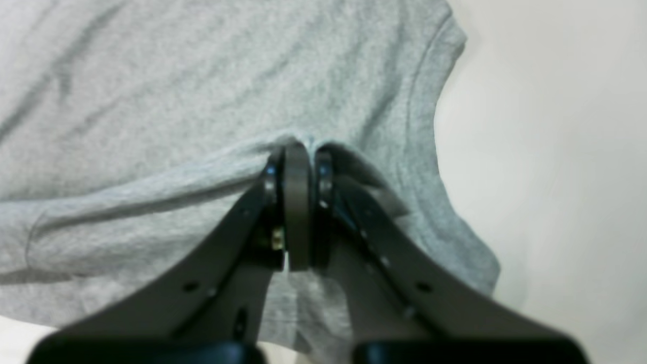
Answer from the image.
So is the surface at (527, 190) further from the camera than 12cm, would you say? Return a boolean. true
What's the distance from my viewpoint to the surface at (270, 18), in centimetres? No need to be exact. 23
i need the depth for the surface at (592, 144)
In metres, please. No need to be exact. 0.17
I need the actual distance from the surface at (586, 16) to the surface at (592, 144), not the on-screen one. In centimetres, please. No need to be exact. 9
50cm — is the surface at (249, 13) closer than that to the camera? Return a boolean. true
